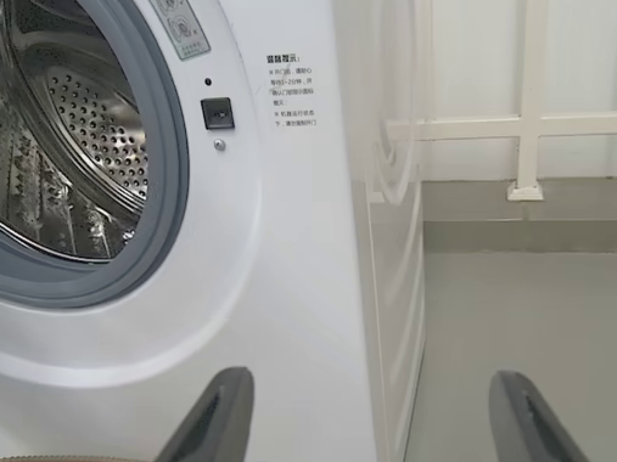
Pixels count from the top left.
farther target (pixel 465,319, pixel 521,170) - pixel 521,170
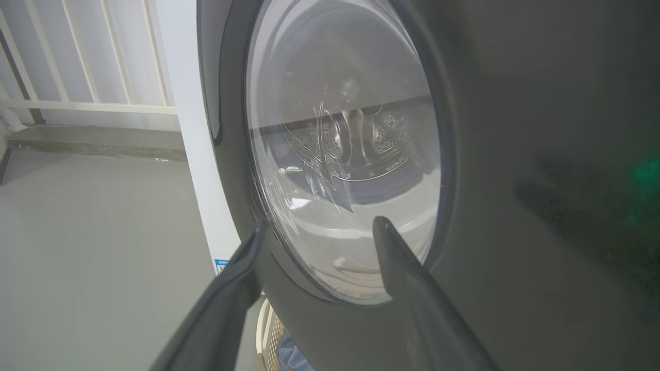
farther target (pixel 113,116, pixel 65,62) - pixel 113,116
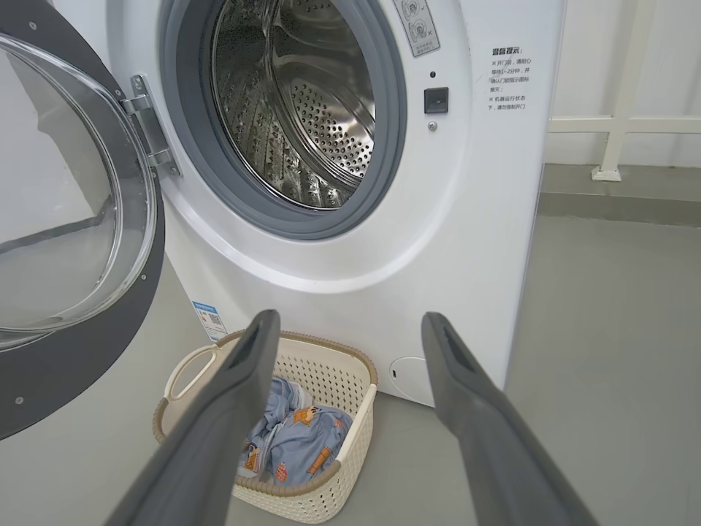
farther target (the white railing located at 618,123, the basket located at 282,494) - the white railing
